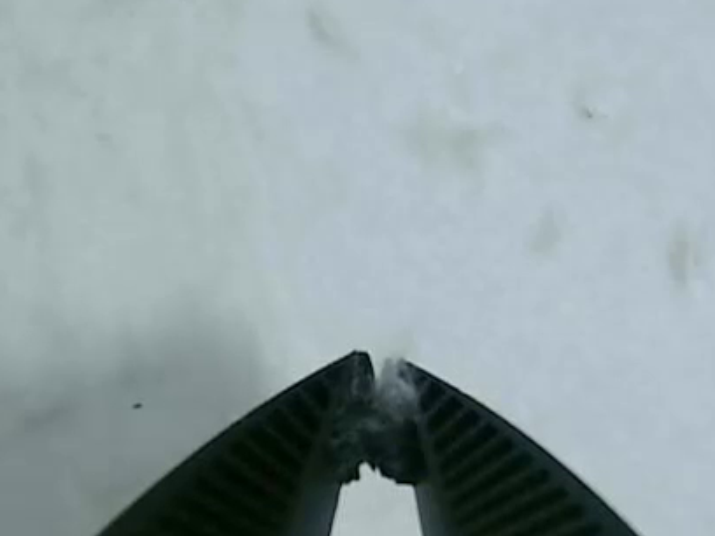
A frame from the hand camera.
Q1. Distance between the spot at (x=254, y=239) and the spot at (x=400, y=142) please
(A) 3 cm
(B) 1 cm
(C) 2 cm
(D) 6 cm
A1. (A) 3 cm

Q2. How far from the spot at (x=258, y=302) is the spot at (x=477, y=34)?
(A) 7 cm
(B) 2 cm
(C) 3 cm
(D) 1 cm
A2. (A) 7 cm

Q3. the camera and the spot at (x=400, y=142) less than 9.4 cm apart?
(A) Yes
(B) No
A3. (B) No

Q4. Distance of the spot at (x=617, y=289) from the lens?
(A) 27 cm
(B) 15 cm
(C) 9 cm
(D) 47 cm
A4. (B) 15 cm

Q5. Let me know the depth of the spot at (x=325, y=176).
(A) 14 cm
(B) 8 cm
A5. (A) 14 cm

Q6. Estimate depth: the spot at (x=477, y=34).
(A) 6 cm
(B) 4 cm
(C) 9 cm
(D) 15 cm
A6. (D) 15 cm

